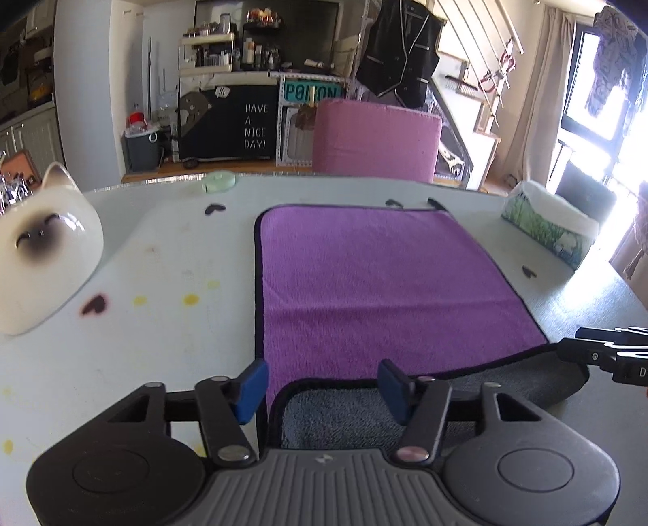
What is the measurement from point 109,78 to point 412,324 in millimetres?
1951

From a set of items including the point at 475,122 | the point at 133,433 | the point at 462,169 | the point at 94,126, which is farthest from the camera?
the point at 462,169

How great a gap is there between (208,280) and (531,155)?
116.22 inches

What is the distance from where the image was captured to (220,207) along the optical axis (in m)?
0.36

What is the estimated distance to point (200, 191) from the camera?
0.39 metres

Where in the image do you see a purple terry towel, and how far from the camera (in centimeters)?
(376, 283), 28.4 centimeters

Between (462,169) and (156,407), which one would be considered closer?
(156,407)

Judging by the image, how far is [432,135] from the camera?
152.5 cm

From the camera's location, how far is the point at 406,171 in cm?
163.4

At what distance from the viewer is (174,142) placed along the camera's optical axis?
1573 millimetres

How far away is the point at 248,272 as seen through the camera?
0.28m

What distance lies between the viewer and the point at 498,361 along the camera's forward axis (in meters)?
0.22

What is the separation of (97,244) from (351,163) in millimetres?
1479

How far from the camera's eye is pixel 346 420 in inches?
6.54

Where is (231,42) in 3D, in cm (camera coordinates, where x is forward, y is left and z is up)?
(120.6, 51.7, 143.0)

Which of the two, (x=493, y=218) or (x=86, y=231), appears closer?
(x=86, y=231)

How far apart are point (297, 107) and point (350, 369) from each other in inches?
66.25

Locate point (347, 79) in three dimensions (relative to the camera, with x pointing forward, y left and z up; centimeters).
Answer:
(139.8, -13.9, 122.2)
